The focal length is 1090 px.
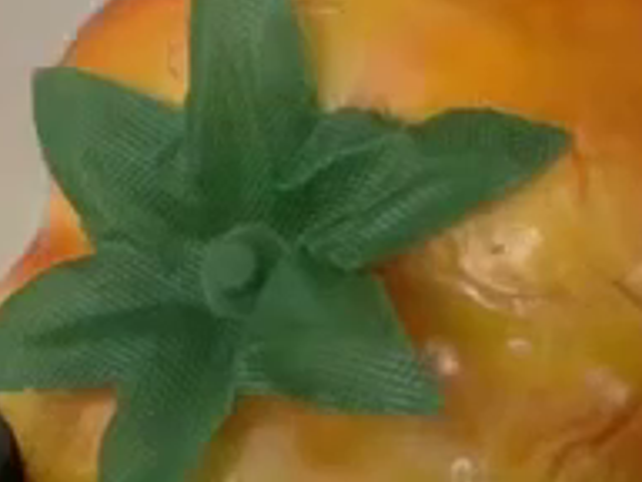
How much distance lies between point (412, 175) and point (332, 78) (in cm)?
1.0

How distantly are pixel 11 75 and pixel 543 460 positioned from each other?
0.22 meters

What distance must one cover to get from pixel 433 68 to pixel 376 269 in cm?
1.5

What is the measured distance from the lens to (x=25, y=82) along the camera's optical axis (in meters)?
0.27

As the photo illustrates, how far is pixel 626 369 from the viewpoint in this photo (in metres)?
0.08

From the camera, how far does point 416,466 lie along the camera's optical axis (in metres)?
0.07

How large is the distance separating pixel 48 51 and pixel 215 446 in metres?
0.21

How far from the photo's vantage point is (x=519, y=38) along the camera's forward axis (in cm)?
7.9

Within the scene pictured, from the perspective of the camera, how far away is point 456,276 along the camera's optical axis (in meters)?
0.08

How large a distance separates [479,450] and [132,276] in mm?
28

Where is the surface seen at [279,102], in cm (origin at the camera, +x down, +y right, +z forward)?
(-1.0, -0.3, 7.8)

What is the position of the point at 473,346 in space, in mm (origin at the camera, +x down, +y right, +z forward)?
(7, 10, 76)

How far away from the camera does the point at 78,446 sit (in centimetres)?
8.4

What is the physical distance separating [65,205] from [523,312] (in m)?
0.04

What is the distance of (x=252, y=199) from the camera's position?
78 millimetres

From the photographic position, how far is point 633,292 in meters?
0.07

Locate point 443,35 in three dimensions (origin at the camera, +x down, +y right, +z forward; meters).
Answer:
(-0.015, 0.009, 0.079)

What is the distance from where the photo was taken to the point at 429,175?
0.07 m
